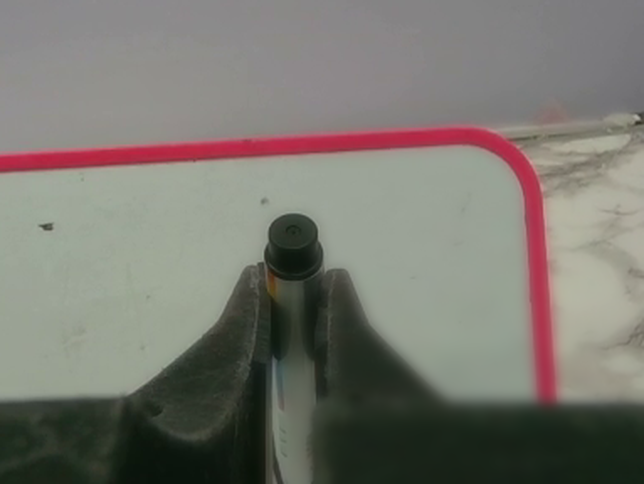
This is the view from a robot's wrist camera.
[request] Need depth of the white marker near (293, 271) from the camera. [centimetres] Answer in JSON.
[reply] {"result_cm": 12.1}
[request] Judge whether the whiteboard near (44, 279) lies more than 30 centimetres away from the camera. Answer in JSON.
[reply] {"result": false}
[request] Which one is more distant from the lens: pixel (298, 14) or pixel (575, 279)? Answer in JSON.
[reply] {"result": "pixel (298, 14)"}
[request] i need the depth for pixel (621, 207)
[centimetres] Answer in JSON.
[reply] {"result_cm": 53.3}
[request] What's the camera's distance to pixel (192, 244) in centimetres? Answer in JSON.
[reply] {"result_cm": 21.0}
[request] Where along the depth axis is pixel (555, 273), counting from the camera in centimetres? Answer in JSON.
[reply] {"result_cm": 48.4}
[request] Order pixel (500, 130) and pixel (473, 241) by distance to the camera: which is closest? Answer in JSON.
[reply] {"result": "pixel (473, 241)"}
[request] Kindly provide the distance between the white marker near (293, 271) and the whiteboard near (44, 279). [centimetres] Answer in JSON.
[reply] {"result_cm": 12.4}
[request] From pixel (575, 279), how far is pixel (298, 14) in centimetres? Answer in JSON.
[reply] {"result_cm": 31.4}
